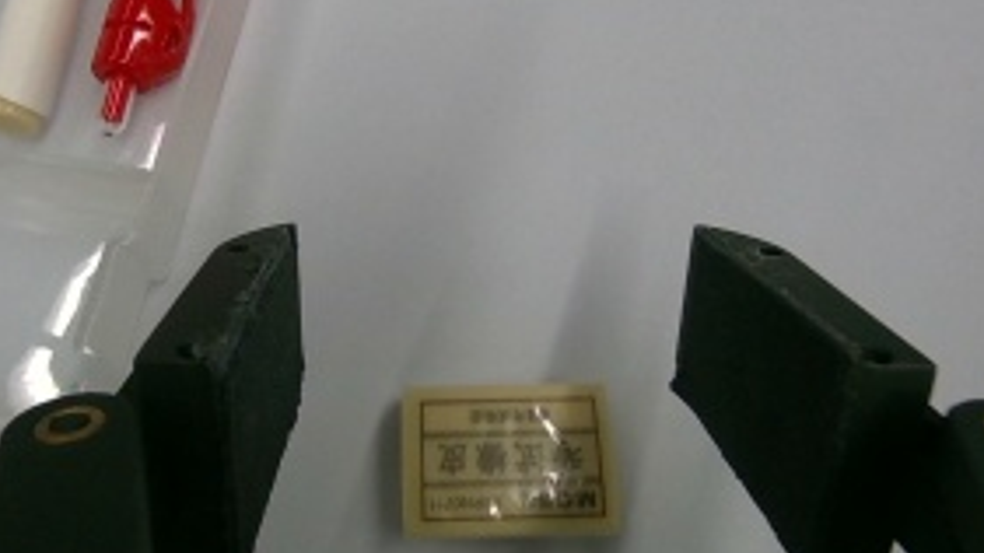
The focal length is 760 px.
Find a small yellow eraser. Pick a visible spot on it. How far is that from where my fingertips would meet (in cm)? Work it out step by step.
Where the fingertips would meet: at (492, 281), depth ~ 11.4 cm
Small yellow eraser: at (513, 460), depth ~ 11.6 cm
Forward = object depth - fingertip depth = 11.6 - 11.4 = 0.2 cm
Right of the fingertips ~ 0.3 cm
Down from the fingertips ~ 2.7 cm
Distance = sqrt(forward**2 + right**2 + down**2) = sqrt(0.2**2 + 0.3**2 + 2.7**2) = 2.7 cm
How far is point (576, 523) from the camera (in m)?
0.112
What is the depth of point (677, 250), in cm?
14.1
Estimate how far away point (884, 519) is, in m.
0.070
